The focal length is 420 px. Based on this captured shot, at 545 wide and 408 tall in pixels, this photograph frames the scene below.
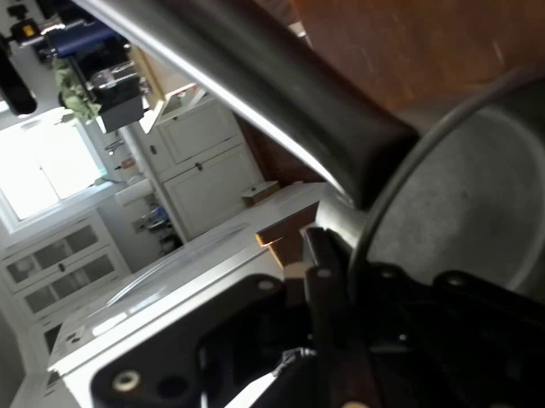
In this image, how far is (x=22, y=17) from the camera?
539 millimetres

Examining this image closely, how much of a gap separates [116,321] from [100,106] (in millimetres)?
1353

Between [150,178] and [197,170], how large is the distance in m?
0.59

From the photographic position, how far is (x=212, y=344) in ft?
0.32

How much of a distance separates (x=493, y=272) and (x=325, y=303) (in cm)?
14.0

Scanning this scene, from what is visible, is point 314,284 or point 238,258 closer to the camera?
point 314,284

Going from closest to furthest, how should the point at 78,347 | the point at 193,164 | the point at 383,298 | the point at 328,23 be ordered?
the point at 383,298 → the point at 328,23 → the point at 78,347 → the point at 193,164

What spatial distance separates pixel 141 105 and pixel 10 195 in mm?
4359

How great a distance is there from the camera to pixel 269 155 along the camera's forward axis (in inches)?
201.10

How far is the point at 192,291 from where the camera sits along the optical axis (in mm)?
2570

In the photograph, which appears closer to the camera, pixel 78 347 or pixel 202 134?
pixel 78 347

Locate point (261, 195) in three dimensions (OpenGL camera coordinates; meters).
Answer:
(-0.134, 0.101, -5.153)

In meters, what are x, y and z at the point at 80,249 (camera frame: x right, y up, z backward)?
(-2.531, -0.604, -5.389)

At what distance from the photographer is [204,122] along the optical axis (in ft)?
16.84

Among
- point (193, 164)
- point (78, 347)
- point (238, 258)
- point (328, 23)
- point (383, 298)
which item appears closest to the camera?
point (383, 298)

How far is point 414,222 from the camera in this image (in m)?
0.20

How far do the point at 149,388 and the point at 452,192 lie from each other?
0.552ft

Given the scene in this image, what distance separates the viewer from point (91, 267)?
5.43 meters

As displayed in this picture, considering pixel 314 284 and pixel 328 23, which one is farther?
pixel 328 23

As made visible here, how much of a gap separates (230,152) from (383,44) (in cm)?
468.6

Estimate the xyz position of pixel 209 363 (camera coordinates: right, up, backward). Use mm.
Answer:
(-15, -37, -96)

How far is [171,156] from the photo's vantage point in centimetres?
502.3

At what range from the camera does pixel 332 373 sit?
0.08 m
